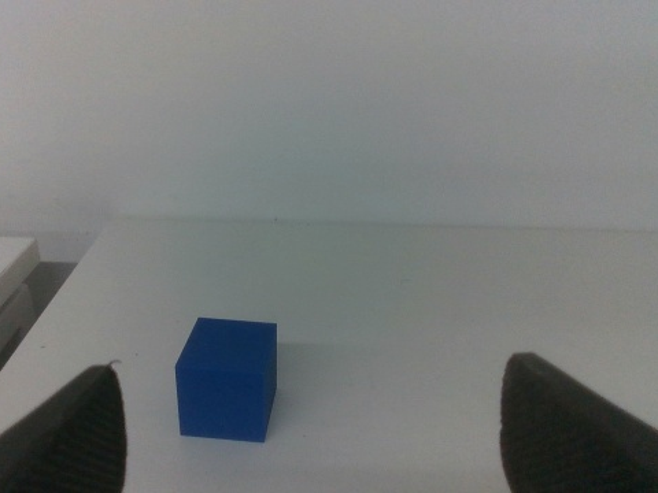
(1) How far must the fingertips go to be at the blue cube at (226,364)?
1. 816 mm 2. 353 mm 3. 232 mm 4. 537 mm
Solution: 3
